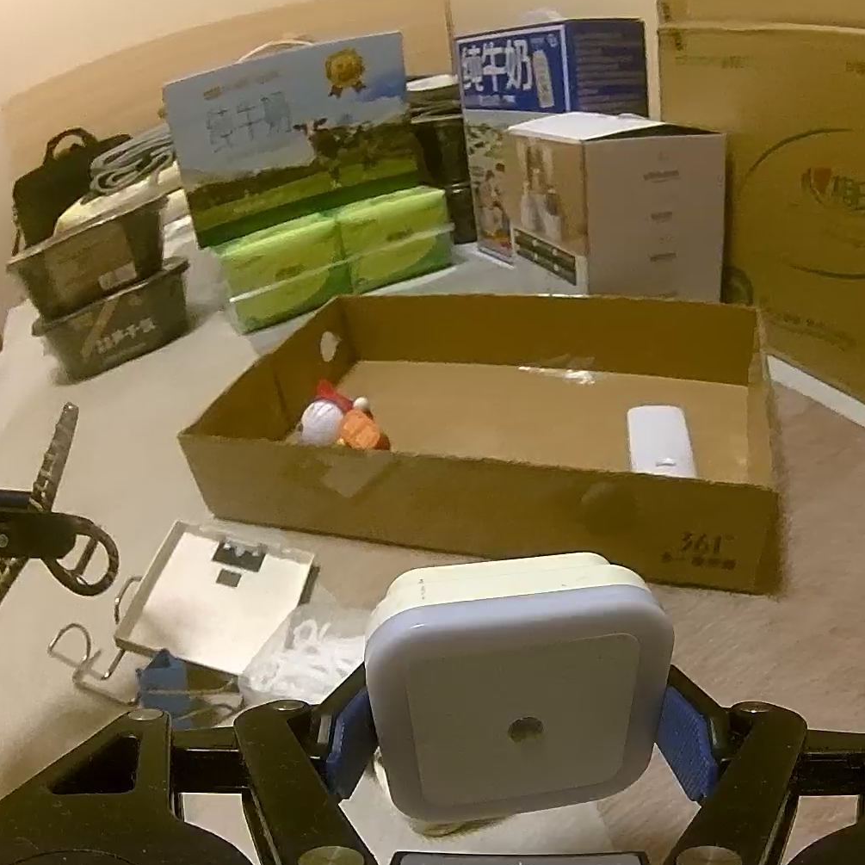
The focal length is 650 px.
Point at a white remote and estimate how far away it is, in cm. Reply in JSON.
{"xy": [657, 429], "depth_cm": 39.7}
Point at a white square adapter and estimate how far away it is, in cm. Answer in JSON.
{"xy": [518, 682], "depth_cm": 10.7}
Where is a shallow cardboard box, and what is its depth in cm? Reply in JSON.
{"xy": [499, 398], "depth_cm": 45.8}
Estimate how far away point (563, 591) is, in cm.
10.6
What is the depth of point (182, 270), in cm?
61.9
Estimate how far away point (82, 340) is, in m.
0.57
